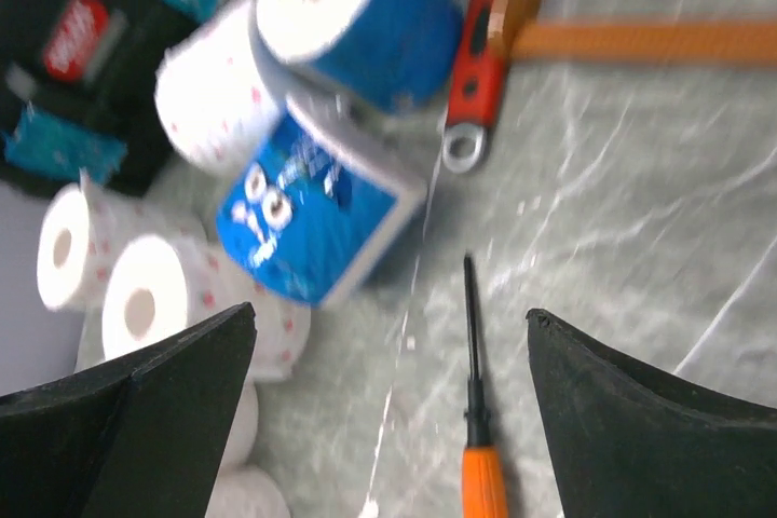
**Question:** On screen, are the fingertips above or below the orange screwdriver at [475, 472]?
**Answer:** Above.

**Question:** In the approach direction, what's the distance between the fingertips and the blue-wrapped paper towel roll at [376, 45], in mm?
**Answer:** 204 mm.

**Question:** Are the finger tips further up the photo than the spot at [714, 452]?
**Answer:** Yes.

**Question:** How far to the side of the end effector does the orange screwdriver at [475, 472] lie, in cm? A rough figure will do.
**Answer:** Right by 5 cm.

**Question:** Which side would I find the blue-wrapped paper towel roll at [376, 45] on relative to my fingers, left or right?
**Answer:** Left.

